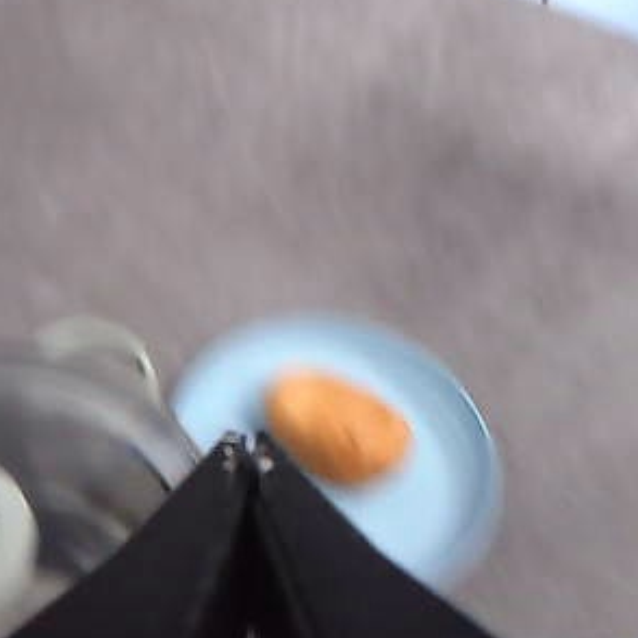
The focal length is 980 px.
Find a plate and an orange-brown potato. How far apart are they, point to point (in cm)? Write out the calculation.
Plate: pixel (430, 513), depth ≈ 60.0 cm
Orange-brown potato: pixel (343, 432), depth ≈ 57.9 cm
Offset in the image plane ≈ 7.6 cm
Depth offset = 60.0 − 57.9 = 2.1 cm
Total distance = √(offset in the image plane² + depth offset²) = √(7.6² + 2.1²) = 7.9 cm
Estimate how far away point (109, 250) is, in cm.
74.8
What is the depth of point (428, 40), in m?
0.964
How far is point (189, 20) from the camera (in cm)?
97.1
